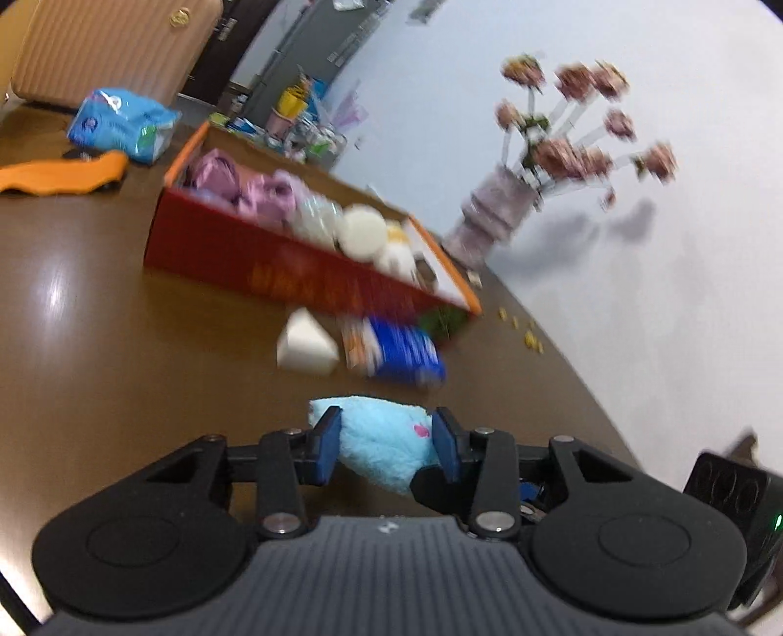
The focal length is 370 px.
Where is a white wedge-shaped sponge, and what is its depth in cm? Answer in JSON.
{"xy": [306, 345], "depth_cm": 25.5}
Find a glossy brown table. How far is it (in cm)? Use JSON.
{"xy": [98, 304], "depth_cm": 18.2}
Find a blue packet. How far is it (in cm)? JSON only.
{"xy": [405, 352], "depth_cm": 31.7}
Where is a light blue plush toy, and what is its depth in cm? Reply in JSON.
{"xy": [382, 440], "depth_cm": 14.4}
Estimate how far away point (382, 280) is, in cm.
30.8
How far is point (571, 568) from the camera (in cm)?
4.3
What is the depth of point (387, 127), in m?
1.67
